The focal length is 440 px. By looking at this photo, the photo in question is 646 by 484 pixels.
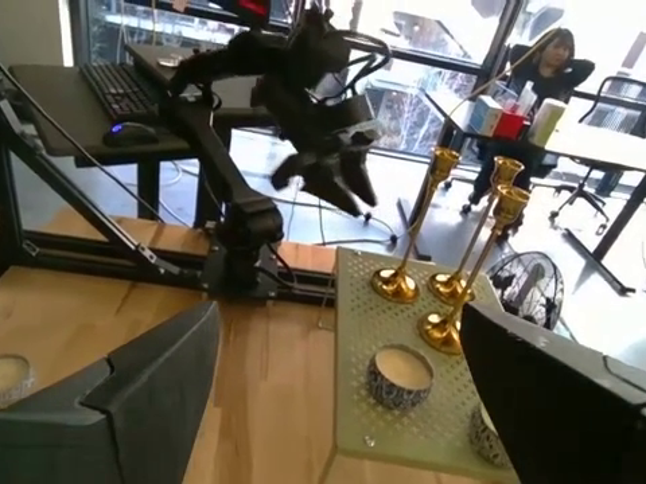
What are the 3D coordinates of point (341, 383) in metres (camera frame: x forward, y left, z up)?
(0.431, -0.018, -0.140)

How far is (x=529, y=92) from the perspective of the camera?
2300mm

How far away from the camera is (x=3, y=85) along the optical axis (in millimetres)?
546

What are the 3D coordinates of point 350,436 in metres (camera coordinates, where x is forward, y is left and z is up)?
(0.386, -0.024, -0.172)

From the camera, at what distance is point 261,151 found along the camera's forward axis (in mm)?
3394

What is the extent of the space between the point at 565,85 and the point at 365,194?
2.684 meters

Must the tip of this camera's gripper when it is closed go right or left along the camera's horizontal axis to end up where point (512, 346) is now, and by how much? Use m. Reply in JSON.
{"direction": "right", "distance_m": 0.030}

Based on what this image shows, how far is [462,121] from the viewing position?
242.5cm

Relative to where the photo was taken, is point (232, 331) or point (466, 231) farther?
point (466, 231)

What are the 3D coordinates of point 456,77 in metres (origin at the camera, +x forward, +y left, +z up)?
(3.872, -1.174, 1.451)

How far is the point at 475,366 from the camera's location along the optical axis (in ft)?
0.329

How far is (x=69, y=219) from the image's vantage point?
2.567 ft

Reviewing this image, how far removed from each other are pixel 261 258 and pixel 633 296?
9.831ft

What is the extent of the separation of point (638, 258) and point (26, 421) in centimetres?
407.1

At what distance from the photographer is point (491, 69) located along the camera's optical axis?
381.5 cm

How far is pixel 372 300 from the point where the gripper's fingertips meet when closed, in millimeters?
452

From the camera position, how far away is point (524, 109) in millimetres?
2303

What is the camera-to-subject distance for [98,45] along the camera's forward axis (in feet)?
11.079

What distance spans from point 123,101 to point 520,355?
1242mm

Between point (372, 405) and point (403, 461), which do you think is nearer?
point (403, 461)

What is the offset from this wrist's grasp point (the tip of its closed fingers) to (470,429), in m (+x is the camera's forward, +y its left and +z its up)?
(0.306, -0.132, -0.159)

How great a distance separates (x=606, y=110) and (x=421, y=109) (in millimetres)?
1661

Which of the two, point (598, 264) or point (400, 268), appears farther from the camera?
point (598, 264)

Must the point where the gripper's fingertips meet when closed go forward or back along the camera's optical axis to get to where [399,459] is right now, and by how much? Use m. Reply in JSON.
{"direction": "forward", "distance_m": 0.271}

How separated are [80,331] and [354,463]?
412mm

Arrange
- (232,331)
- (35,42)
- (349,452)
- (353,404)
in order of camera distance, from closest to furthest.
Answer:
(349,452) < (353,404) < (232,331) < (35,42)

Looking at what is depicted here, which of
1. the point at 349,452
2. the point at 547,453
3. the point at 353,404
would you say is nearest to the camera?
the point at 547,453
